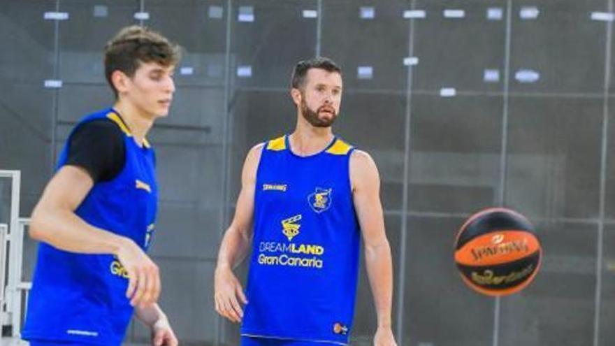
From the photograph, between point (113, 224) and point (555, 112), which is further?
point (555, 112)

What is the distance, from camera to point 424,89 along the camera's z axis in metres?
31.2

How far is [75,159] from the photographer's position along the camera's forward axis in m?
7.97

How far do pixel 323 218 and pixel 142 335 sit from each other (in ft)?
63.6

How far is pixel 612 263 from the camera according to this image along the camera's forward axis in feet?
99.9

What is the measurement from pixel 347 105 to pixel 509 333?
11.0 ft

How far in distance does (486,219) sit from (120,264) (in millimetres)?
5855

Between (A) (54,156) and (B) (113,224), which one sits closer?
(B) (113,224)

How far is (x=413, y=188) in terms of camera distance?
3108cm

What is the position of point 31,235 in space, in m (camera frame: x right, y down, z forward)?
(-0.83, 0.19, 7.82)

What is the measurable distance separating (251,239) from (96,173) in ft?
14.0

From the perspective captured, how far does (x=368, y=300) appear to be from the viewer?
31.0m

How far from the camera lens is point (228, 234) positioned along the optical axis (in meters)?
12.2

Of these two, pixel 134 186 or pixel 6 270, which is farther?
pixel 6 270

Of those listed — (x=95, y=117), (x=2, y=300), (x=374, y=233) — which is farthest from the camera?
(x=2, y=300)

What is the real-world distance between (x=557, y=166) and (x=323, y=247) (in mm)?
19402

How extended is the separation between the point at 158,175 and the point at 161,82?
23291 mm

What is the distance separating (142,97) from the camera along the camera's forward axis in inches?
340

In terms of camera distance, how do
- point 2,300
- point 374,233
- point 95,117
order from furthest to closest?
point 2,300 → point 374,233 → point 95,117

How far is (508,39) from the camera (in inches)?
1226

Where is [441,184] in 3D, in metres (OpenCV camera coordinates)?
(1.59, 0.14, 30.98)

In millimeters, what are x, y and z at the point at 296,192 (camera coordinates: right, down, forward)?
(-49, 89, 11898)

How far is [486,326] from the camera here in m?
30.9
